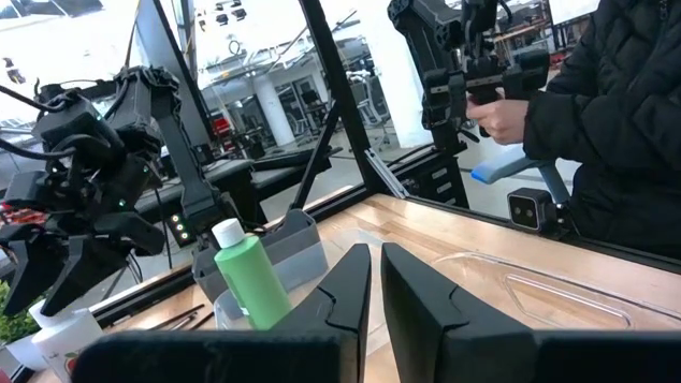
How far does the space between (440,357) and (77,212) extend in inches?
16.99

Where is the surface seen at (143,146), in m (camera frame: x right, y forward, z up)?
(-0.262, 0.462, 0.060)

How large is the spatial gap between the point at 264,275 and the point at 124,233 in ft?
0.519

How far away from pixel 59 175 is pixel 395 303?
0.413m

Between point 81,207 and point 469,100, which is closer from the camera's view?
point 81,207

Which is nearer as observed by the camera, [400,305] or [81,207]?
[400,305]

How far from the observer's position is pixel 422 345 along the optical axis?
0.225ft

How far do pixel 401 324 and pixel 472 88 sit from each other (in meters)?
0.496

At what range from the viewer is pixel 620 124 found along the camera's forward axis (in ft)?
1.499

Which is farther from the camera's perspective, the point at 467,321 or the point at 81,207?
the point at 81,207

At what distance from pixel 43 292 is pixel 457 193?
880mm

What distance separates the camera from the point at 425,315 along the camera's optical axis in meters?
0.066

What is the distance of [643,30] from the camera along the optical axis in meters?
0.504

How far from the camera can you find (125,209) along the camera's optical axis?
1.332ft

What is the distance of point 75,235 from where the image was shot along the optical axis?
0.367 metres

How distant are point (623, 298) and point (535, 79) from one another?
0.965 feet

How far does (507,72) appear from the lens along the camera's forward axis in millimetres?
472

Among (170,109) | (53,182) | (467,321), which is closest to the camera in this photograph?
(467,321)

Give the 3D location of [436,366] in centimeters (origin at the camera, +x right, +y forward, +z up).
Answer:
(1.7, 6.1, -3.1)

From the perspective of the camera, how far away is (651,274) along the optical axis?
323 mm

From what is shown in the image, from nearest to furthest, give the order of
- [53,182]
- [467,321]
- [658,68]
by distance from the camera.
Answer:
1. [467,321]
2. [53,182]
3. [658,68]

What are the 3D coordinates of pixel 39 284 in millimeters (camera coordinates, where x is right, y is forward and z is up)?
(-314, 361, -97)

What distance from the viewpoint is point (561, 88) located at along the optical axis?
0.649 m
